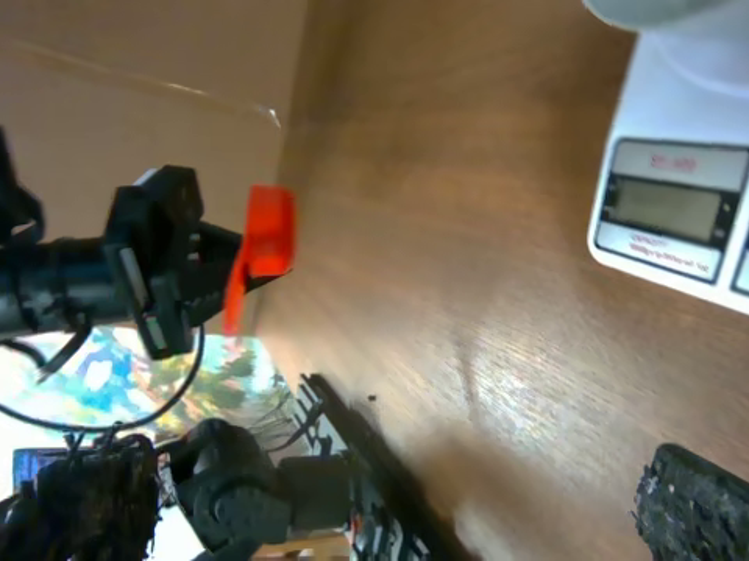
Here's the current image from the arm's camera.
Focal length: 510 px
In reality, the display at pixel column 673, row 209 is 2 cm wide.
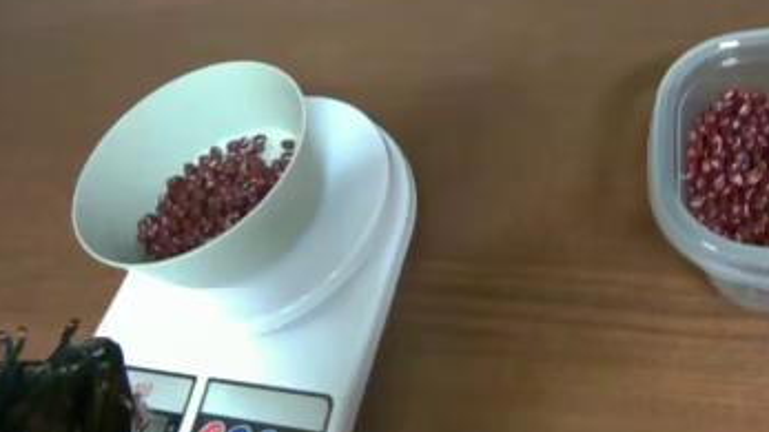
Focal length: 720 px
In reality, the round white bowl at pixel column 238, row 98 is 12 cm wide.
